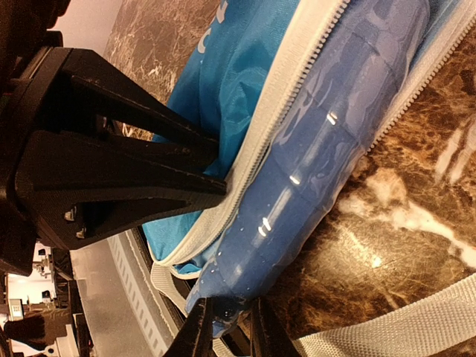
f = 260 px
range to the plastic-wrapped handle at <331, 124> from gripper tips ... 0.08 m
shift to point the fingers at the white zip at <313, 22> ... Right: 0.02 m and up: 0.10 m
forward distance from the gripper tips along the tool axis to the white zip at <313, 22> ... 0.01 m
